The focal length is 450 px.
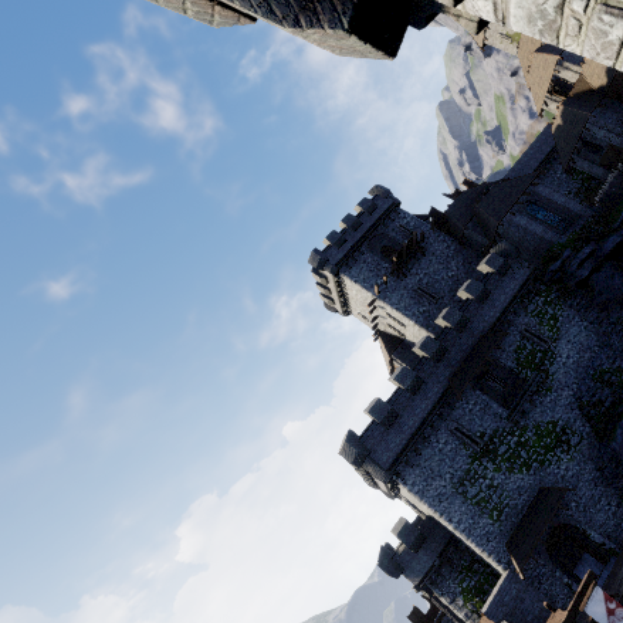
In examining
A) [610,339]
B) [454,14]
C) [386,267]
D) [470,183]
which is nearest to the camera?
[454,14]

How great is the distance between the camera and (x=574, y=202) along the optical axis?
36259 mm

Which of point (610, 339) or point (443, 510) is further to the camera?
point (610, 339)

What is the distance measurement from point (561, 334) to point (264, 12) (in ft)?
113

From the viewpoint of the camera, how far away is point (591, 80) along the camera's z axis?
3769 cm

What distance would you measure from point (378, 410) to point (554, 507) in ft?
41.4

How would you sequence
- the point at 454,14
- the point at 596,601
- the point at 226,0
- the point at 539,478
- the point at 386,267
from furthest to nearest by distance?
the point at 386,267 > the point at 539,478 > the point at 596,601 > the point at 226,0 > the point at 454,14

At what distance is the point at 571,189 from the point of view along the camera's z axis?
168 ft

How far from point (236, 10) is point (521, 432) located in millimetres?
31461

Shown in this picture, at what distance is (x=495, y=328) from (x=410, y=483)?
507 inches

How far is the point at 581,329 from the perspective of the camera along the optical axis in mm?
31966

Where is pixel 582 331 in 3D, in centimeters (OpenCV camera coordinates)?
(2055, 150, 3190)

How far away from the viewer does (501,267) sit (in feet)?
113

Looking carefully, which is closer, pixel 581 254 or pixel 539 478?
pixel 539 478

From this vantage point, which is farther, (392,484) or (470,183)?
(470,183)

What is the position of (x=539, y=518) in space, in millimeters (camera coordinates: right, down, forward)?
(14460, 12991, 27195)

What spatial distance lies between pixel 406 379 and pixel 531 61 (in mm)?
37260

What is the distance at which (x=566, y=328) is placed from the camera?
32.2 m

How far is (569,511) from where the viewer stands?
27.4 m

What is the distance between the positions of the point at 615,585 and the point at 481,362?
1474 centimetres

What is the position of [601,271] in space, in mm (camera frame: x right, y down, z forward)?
(22477, -3064, 32400)

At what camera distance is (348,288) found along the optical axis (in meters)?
46.4

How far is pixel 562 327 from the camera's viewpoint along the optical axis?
3235 cm
